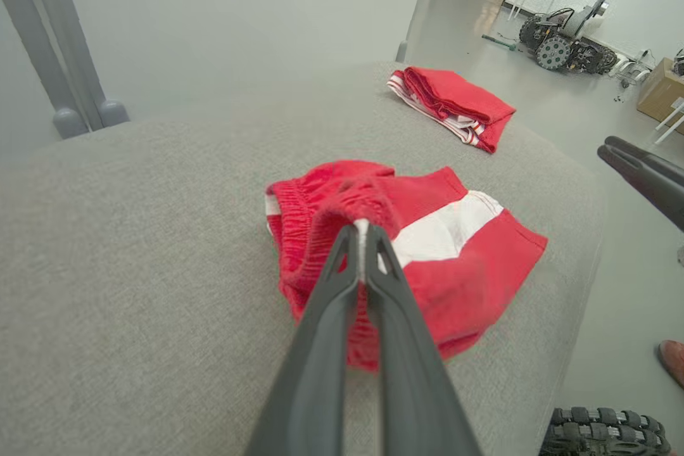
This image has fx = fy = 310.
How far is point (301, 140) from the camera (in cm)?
35.6
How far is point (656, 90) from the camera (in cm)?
188.8
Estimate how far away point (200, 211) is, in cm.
25.9
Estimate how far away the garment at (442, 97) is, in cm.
48.4
